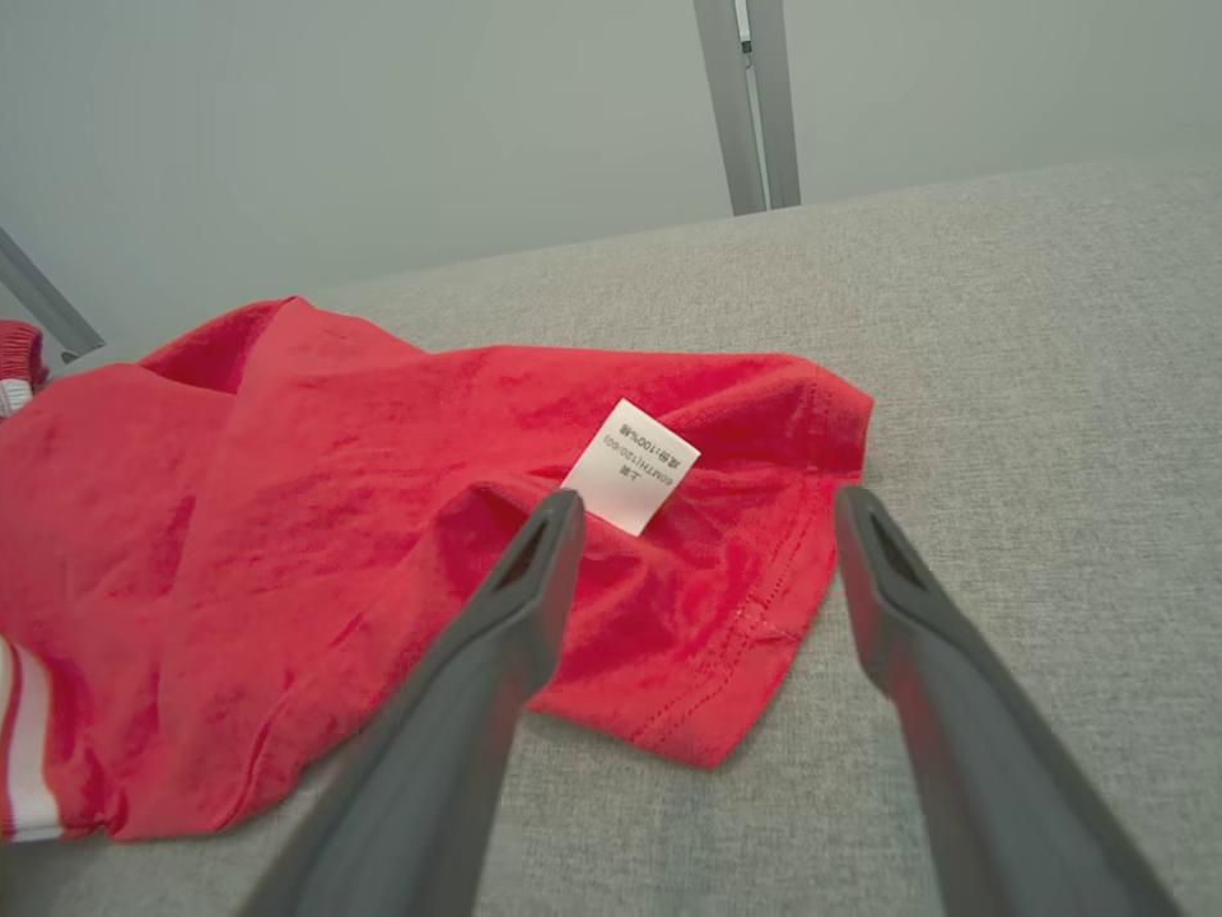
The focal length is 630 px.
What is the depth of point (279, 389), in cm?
21.2
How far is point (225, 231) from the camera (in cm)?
75.7
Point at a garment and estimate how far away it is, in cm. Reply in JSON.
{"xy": [223, 530], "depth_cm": 18.7}
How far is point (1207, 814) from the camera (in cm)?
12.1
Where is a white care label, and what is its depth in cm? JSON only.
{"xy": [637, 460], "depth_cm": 16.8}
